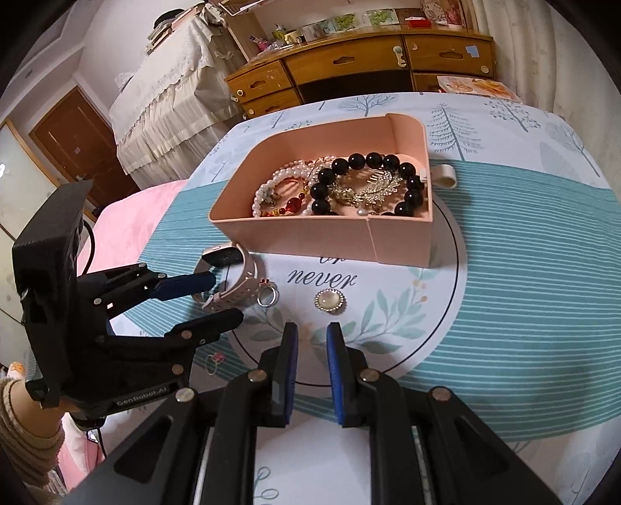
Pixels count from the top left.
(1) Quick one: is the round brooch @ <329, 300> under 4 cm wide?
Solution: yes
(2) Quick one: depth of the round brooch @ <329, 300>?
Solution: 16.1 cm
